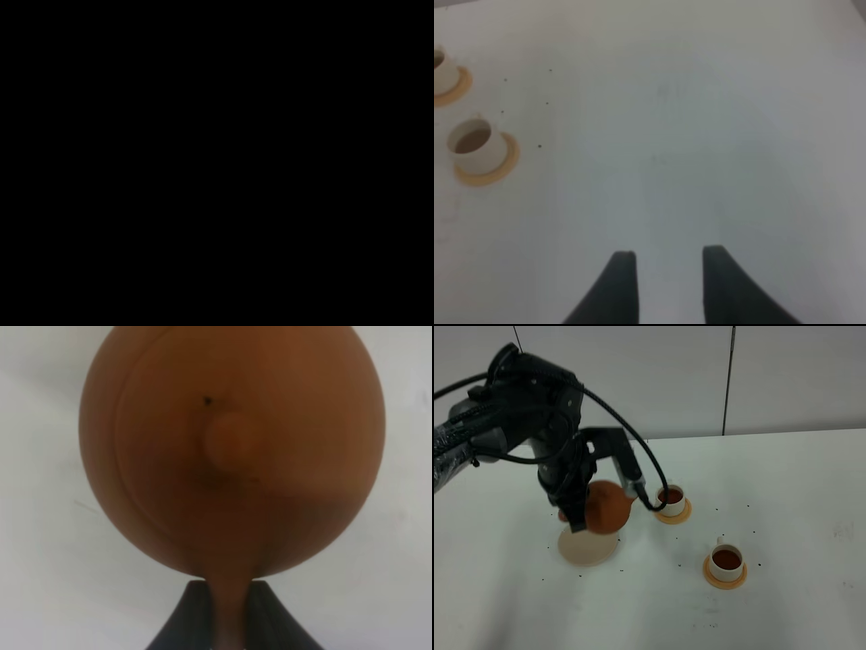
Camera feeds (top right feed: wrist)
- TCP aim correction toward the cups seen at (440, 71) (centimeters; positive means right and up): (-22.8, 2.5)
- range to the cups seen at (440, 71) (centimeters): 37.3
